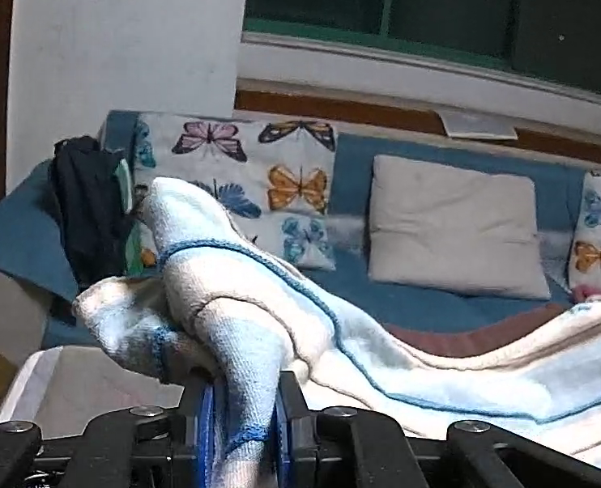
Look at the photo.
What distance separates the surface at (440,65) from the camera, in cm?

252.9cm.

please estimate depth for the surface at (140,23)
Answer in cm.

182.6cm.

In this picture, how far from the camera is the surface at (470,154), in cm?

202.1cm.

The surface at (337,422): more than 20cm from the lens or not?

No.

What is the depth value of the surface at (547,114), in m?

2.677m.

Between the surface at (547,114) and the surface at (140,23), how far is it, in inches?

74.9in.

